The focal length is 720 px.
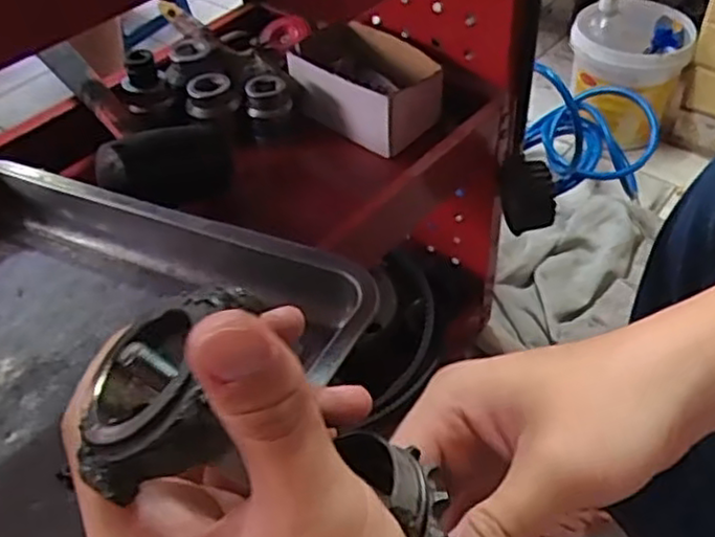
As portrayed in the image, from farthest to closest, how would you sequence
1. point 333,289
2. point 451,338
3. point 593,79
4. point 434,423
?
point 593,79 > point 451,338 > point 333,289 > point 434,423

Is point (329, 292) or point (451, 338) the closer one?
point (329, 292)

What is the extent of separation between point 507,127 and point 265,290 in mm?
332

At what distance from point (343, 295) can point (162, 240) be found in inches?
5.85

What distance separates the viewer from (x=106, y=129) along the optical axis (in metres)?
0.673

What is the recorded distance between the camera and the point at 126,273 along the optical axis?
555 mm

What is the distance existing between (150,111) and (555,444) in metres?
0.567

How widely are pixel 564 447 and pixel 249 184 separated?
49.8 centimetres

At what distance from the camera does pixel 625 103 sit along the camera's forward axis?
118.8 centimetres

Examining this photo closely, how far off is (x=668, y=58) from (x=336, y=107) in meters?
0.685

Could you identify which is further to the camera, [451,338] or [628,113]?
[628,113]

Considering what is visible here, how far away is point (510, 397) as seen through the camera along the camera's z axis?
266mm

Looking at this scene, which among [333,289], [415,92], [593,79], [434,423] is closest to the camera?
[434,423]

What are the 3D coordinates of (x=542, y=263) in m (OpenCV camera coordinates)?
(0.268, -0.008, 1.033)

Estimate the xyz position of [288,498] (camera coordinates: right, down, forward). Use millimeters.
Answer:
(-16, 54, 172)

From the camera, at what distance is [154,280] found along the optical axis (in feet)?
1.799

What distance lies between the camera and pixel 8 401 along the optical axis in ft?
1.554

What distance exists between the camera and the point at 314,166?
71.6cm

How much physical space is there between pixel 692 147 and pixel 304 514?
1291 mm

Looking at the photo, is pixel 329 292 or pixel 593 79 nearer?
pixel 329 292

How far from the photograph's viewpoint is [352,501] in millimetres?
180

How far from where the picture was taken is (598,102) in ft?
3.858

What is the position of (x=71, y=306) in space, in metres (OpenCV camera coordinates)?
(-0.205, 0.027, 0.531)
